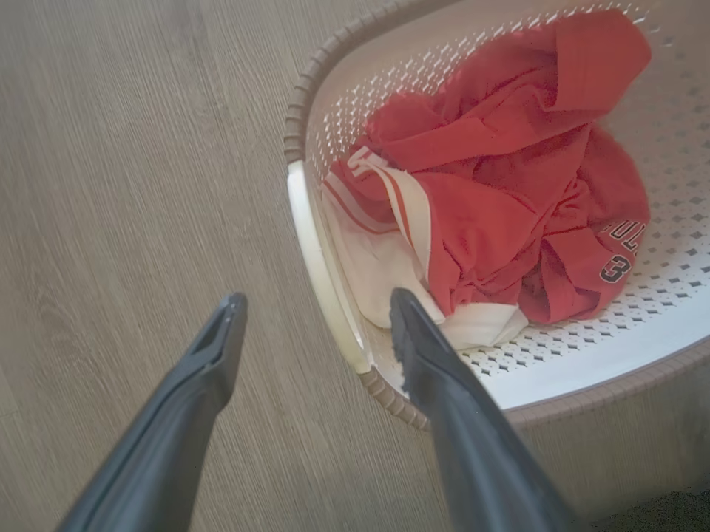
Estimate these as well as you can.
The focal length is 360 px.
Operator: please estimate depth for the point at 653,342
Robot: approximately 238 mm
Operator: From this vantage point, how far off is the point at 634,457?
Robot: approximately 397 mm
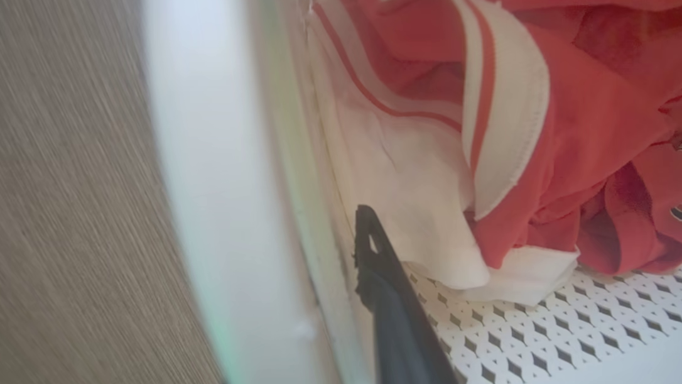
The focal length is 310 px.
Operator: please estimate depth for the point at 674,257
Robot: approximately 150 mm
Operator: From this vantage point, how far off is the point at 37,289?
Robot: approximately 223 mm
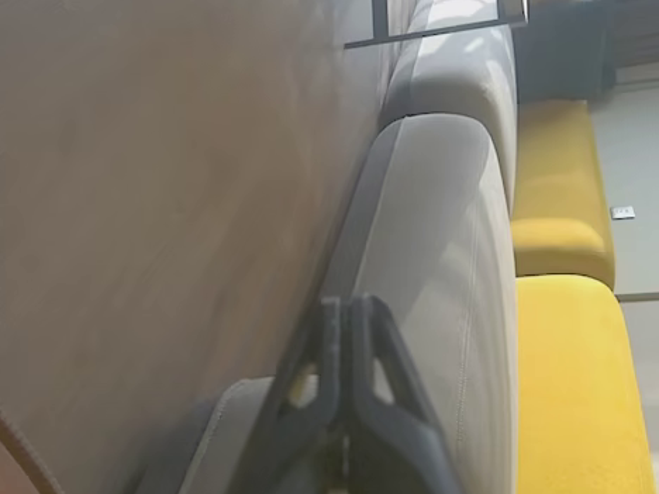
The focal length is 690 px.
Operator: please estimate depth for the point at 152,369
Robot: approximately 879 mm
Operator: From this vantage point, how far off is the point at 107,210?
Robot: approximately 825 mm
